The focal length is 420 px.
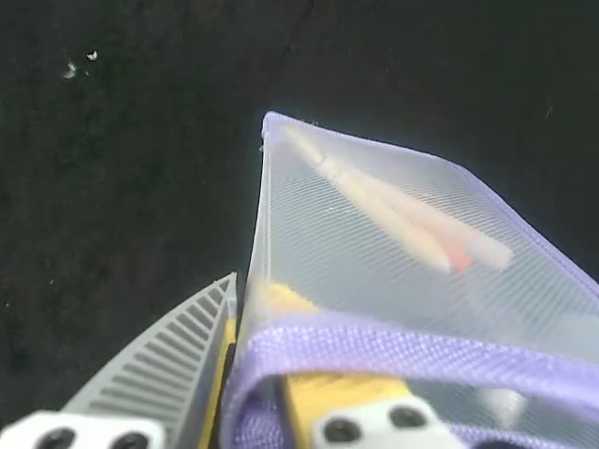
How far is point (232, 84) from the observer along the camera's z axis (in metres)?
0.267

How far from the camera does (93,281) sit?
0.840ft

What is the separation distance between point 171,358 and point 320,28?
0.789 feet

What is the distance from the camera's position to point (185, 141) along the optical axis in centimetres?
26.3

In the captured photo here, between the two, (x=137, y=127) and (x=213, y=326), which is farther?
(x=137, y=127)

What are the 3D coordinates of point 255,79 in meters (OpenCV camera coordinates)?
(-0.021, -0.088, 0.269)

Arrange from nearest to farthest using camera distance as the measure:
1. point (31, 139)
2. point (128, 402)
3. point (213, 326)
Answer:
1. point (128, 402)
2. point (213, 326)
3. point (31, 139)

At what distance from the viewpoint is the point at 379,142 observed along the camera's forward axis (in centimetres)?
28.4

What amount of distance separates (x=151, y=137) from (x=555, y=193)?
11.05 inches

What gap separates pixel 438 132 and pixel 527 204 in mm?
84

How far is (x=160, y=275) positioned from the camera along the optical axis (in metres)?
0.263

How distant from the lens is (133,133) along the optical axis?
0.258 meters

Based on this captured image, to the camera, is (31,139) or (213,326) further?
(31,139)

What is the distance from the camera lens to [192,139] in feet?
0.865

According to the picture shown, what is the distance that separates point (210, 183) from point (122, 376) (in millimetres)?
186

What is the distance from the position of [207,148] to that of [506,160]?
206 millimetres

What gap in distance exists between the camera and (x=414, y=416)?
7.8 cm

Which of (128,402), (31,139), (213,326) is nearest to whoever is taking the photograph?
(128,402)

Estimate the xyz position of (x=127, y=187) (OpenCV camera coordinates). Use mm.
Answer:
(-97, -19, 258)

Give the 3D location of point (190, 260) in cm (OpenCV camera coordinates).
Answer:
(-6.2, 2.6, 26.6)

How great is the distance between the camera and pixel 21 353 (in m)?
0.250

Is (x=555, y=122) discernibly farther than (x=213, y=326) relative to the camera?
Yes

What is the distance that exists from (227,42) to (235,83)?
25mm
